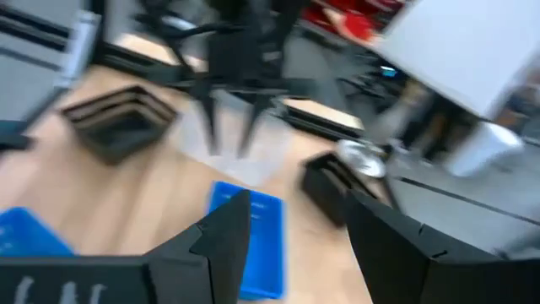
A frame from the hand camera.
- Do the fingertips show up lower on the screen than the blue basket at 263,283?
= no
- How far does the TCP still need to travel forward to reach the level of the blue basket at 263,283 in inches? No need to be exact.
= 7
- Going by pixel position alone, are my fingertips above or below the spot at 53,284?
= above
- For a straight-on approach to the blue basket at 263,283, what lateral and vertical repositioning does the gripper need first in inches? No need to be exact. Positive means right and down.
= [-1, 9]
